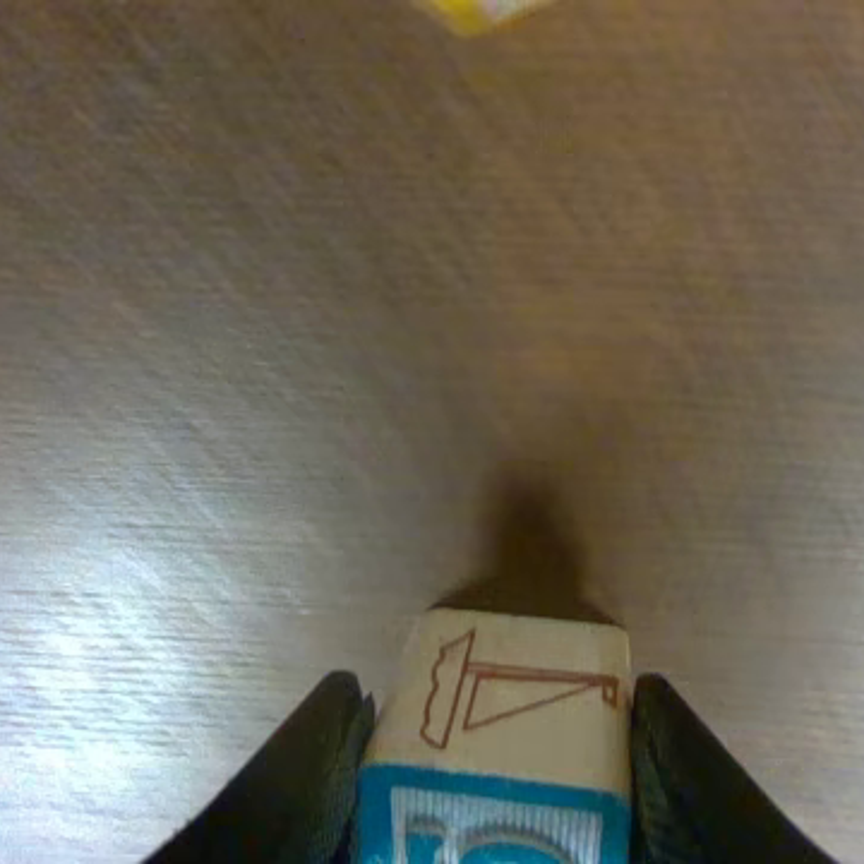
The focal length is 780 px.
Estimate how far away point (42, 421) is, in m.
0.113
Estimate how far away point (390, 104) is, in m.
0.092
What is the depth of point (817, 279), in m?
0.091
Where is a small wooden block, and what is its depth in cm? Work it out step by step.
Pixel: (493, 778)
Edge pixels: (375, 736), (627, 736)
Apparent span = 627 − 375 = 252 px
Physical span ≈ 2.8 cm
Depth = focal length × physical span ÷ apparent span = 780 × 2.8 ÷ 252 = 8.7 cm
